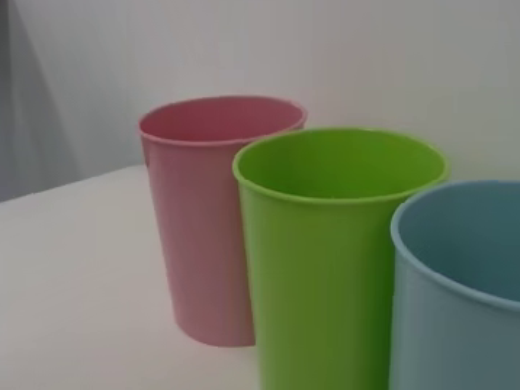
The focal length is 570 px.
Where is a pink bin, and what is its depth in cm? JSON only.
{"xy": [208, 231], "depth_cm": 52.3}
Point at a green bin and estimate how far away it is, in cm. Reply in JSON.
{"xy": [324, 287], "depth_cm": 40.5}
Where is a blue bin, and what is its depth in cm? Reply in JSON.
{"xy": [498, 389], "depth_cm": 29.0}
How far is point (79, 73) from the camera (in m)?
1.178
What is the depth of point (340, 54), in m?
0.612
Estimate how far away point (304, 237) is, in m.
0.387
